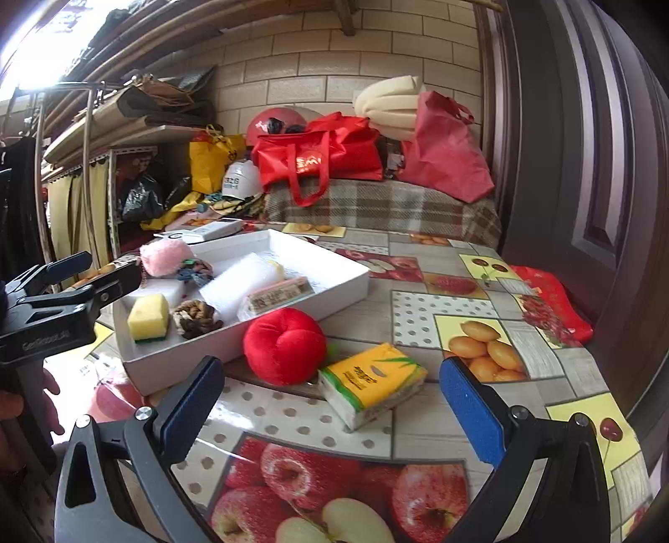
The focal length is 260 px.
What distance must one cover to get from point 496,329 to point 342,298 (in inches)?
8.08

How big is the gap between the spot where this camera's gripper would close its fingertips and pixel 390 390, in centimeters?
7.2

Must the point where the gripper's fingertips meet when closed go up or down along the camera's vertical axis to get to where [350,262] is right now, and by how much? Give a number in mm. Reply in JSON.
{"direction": "up", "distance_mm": 63}

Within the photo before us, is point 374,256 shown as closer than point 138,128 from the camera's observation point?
Yes

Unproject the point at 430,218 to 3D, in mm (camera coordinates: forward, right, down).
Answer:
(684, 281, -185)

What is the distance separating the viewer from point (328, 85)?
0.87 m

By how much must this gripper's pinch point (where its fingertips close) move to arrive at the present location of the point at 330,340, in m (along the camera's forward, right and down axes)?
(0.136, -0.002, 0.023)

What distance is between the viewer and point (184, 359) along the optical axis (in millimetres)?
183

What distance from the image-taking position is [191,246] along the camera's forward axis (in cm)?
38.4

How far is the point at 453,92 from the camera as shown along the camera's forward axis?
2.546ft

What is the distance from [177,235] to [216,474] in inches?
21.62

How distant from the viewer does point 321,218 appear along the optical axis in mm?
778

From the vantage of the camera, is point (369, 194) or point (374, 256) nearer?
point (374, 256)

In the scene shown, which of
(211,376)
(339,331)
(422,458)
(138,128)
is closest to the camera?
(211,376)

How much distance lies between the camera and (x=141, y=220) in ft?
2.92

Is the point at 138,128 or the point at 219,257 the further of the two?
the point at 138,128

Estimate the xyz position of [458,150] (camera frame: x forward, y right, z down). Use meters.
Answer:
(0.593, 0.358, -0.372)

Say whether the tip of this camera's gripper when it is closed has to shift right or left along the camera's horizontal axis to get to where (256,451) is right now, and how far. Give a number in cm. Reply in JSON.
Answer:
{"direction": "left", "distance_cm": 5.2}

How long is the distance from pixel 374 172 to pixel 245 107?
755mm

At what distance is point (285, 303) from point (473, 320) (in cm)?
23.7

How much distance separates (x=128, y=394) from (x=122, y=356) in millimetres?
38

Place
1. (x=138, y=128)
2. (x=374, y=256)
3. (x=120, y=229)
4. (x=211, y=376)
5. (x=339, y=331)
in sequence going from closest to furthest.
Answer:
(x=211, y=376) → (x=339, y=331) → (x=374, y=256) → (x=138, y=128) → (x=120, y=229)

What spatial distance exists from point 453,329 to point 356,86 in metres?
1.05

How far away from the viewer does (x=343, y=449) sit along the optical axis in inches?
5.95

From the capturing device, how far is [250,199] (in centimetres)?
87.9

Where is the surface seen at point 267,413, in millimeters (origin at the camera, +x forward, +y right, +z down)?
(175, -48, 99)

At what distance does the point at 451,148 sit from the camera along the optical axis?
601mm
